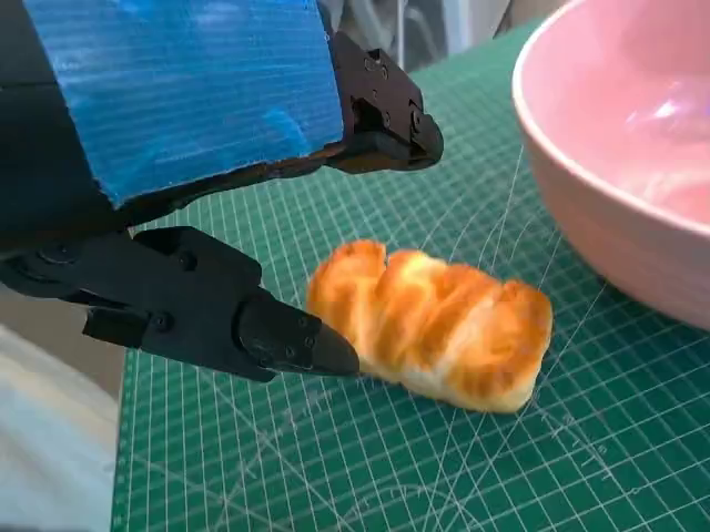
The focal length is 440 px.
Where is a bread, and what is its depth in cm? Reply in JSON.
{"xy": [433, 326], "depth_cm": 17.9}
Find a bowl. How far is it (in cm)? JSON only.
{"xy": [612, 72], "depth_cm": 22.4}
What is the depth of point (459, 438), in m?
0.190
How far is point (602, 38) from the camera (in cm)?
21.3
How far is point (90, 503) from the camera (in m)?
0.501
